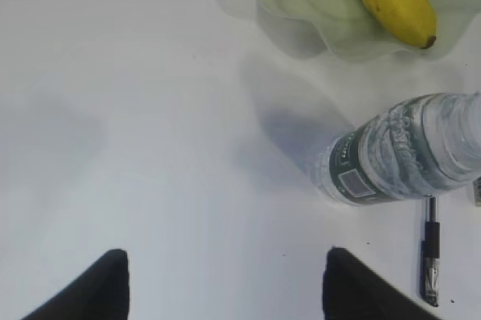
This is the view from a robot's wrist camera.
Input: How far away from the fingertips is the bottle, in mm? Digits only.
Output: 148
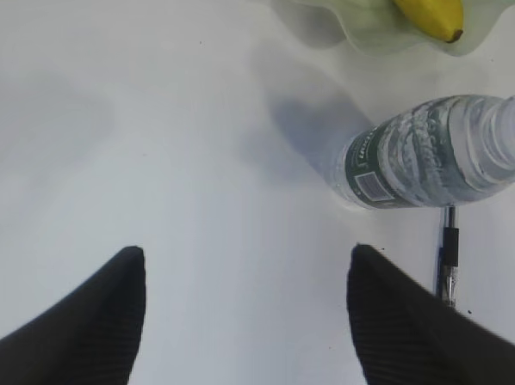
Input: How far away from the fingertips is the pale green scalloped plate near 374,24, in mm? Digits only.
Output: 297
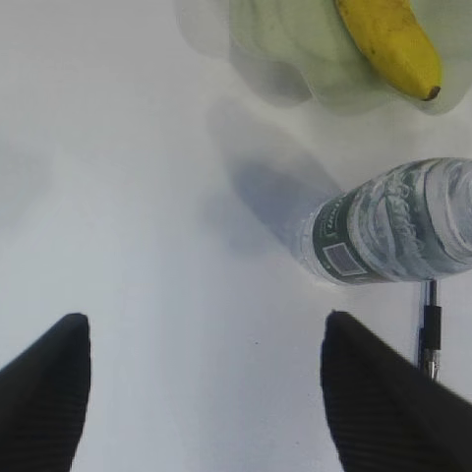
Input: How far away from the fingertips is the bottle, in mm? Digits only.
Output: 139
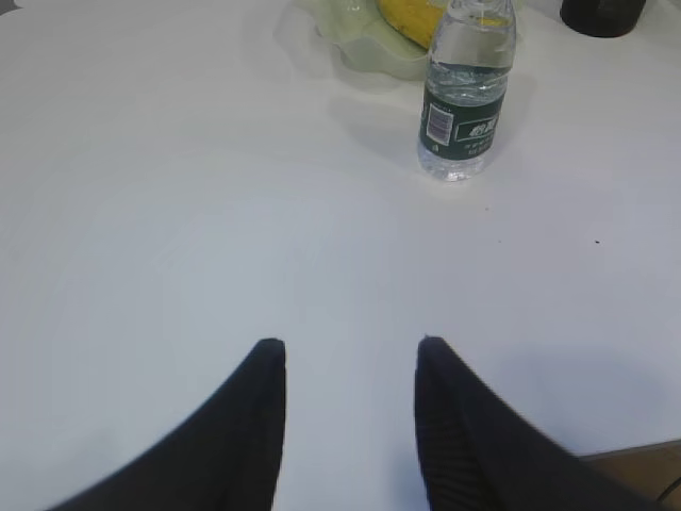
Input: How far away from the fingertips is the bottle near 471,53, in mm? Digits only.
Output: 285
